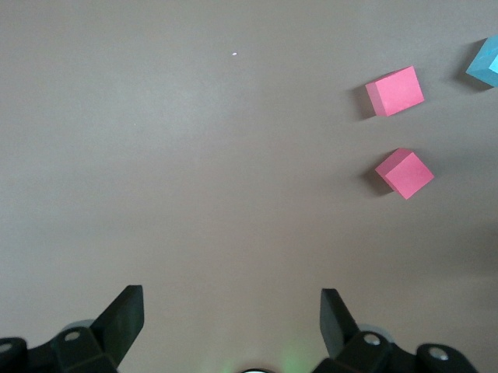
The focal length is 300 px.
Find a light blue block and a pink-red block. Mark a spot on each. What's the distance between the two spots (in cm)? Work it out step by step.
Light blue block: at (483, 67), depth ≈ 47.3 cm
Pink-red block: at (403, 171), depth ≈ 50.9 cm
Difference across the image ≈ 19.4 cm
Depth difference = 50.9 - 47.3 = 3.6 cm
Distance = √(difference across the image² + depth difference²) = √(19.4² + 3.6²) = 19.7 cm
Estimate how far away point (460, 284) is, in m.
0.615
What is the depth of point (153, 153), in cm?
59.9
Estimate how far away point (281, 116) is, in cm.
56.0
